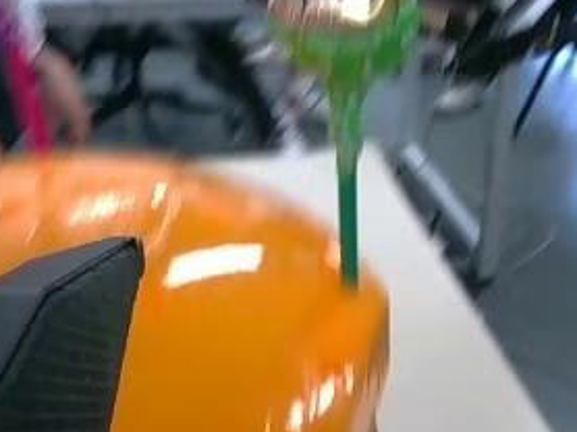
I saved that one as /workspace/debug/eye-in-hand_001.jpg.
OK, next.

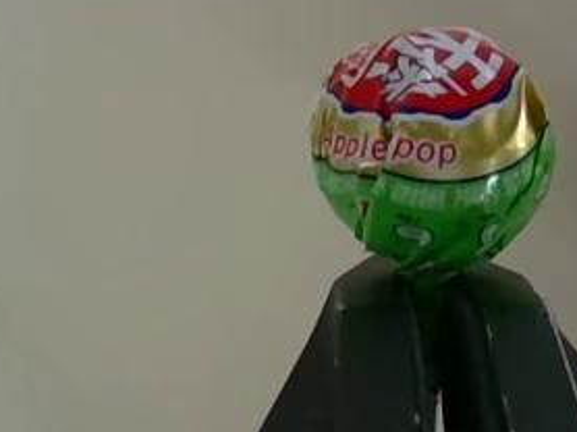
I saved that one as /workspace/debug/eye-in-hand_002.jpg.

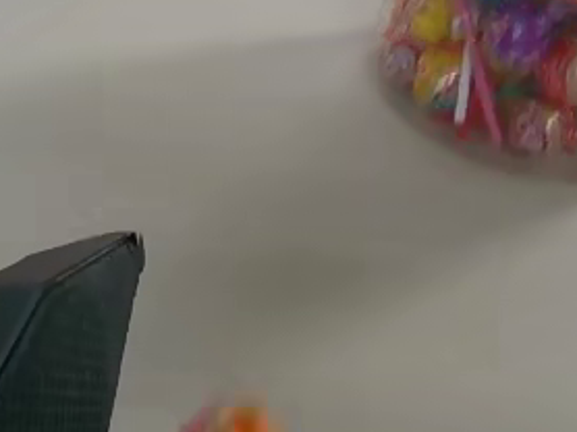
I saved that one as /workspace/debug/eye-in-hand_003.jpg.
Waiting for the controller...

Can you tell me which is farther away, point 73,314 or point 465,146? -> point 465,146
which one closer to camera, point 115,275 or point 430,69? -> point 115,275
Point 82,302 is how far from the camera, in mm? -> 83 millimeters
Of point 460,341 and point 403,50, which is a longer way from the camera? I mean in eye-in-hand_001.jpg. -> point 460,341
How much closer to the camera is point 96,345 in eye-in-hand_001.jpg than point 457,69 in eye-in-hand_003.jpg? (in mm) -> 172 millimeters
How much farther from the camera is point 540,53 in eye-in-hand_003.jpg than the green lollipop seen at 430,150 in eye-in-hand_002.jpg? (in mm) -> 156 millimeters
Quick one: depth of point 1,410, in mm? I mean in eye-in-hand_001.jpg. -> 66 millimeters
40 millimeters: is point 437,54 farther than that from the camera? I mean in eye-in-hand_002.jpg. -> yes
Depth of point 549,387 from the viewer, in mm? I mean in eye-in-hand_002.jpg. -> 68 millimeters
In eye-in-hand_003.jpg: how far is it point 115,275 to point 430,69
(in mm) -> 196 millimeters
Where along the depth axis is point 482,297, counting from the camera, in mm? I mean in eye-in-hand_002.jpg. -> 81 millimeters
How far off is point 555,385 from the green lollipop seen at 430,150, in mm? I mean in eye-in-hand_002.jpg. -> 26 millimeters
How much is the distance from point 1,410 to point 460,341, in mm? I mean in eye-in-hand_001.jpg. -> 440 millimeters
